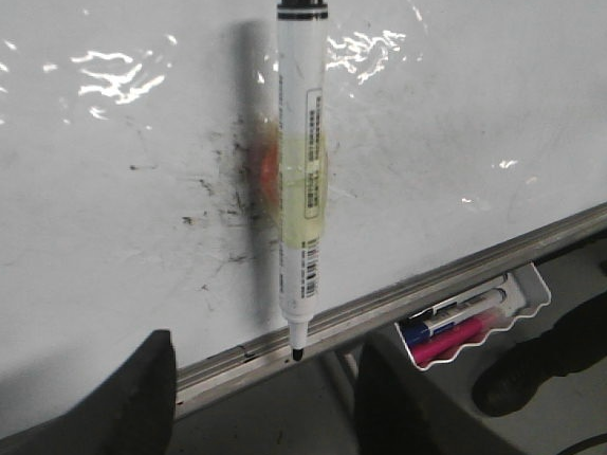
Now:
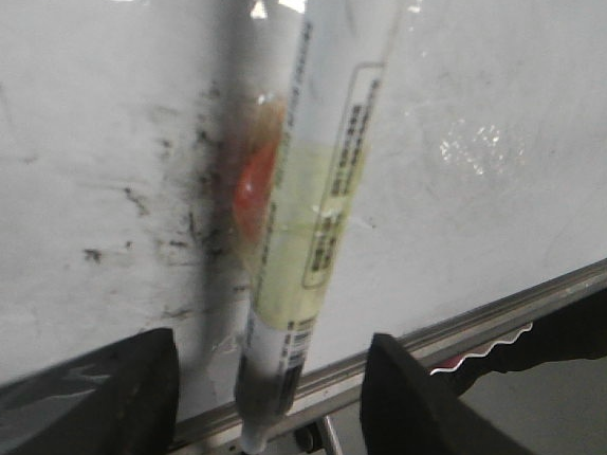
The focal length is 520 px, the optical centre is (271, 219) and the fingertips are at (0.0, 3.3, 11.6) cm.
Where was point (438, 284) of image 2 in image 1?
[418, 239]
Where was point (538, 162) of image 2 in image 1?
[473, 141]
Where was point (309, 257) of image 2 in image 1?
[305, 199]
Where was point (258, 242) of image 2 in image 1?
[277, 201]
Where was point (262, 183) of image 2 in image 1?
[273, 165]
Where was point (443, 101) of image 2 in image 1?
[383, 107]
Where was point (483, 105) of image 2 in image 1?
[414, 106]
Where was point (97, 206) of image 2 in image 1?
[188, 191]
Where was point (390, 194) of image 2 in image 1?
[362, 172]
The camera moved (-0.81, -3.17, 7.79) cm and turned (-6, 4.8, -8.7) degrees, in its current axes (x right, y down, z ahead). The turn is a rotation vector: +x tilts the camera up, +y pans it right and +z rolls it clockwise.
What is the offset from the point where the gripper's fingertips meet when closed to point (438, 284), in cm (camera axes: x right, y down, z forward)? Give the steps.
In image 1: (418, 239)
Lens distortion: small
With the camera's turn undone = (418, 239) rotated by (6, -4.8, 8.7) degrees = (371, 203)
Parallax in y = 203 - 284 = -81 px
Pixels from centre = 203 - 219 = -16 px
Depth = (focal length * move down - pixels from centre * move ahead) / parallax = (520 * (-3.17) - (-16) * 7.79) / (-81) = (-1648.4 - (-124.64)) / (-81) = -1523.76 / (-81) = 18.8 cm
Right of the camera = (x - centre x) * depth / focal length = (438 - 271) * 18.8 / 520 = 6.0 cm
Down from the camera = (y - centre y) * depth / focal length = (284 - 219) * 18.8 / 520 = 2.4 cm
Offset = (right, down, depth) - fingertips = (6.0, 2.4, 18.8) - (0.0, 3.3, 11.6) = (6.0, -0.9, 7.2) cm
Would closing now pinch that exact spot? no
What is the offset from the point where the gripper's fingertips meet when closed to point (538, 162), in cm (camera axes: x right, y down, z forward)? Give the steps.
In image 1: (473, 141)
Lens distortion: small
With the camera's turn undone = (473, 141) rotated by (6, -4.8, 8.7) degrees = (441, 116)
Parallax in x = 441 - 538 = -97 px
Pixels from centre = 441 - 271 = 170 px
Depth = (focal length * move right - pixels from centre * move ahead) / parallax = (520 * (-0.81) - 170 * 7.79) / (-97) = (-421.2 - 1324.3) / (-97) = -1745.5 / (-97) = 18.0 cm
Right of the camera = (x - centre x) * depth / focal length = (538 - 271) * 18.0 / 520 = 9.2 cm
Down from the camera = (y - centre y) * depth / focal length = (162 - 219) * 18.0 / 520 = -2.0 cm
Offset = (right, down, depth) - fingertips = (9.2, -2.0, 18.0) - (0.0, 3.3, 11.6) = (9.2, -5.3, 6.4) cm
Would closing now pinch that exact spot? no
